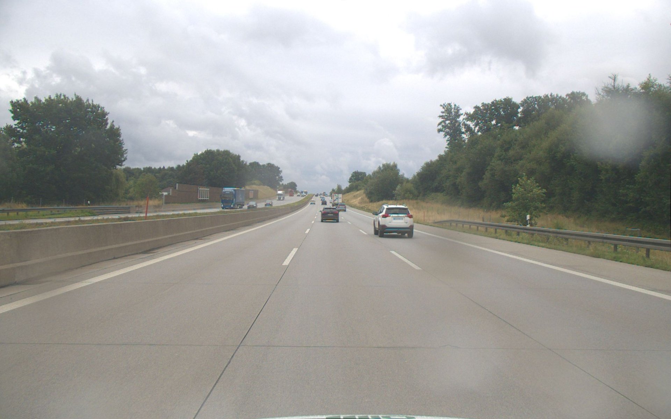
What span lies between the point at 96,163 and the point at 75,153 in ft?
16.1

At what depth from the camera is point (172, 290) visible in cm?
1012

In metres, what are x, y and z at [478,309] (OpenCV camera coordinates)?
(2.12, 1.52, 8.69)

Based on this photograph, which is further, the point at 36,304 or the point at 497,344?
the point at 36,304

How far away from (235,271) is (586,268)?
30.0ft

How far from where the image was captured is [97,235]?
14.9 meters

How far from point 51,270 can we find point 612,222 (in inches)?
2112

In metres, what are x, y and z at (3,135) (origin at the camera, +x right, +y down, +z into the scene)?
(-37.66, -7.50, 62.96)

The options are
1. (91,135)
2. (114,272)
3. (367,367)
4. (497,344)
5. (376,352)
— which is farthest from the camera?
(91,135)

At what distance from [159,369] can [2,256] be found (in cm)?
715

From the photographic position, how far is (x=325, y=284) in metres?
11.3

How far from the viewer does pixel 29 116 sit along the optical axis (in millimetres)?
69606

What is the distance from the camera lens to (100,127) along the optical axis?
72745mm

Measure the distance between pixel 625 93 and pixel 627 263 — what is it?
4579cm

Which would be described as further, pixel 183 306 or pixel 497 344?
pixel 183 306

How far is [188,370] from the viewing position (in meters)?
5.30

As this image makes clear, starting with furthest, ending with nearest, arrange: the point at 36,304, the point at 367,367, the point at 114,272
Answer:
the point at 114,272
the point at 36,304
the point at 367,367

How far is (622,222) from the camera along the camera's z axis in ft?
175

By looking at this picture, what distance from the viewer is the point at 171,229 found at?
2216 centimetres

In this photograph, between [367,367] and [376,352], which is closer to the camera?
[367,367]

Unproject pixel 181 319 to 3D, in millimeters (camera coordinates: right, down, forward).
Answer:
(-2160, 1465, 7660)

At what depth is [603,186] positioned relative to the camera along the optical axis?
56913mm

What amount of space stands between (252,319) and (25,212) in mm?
45099
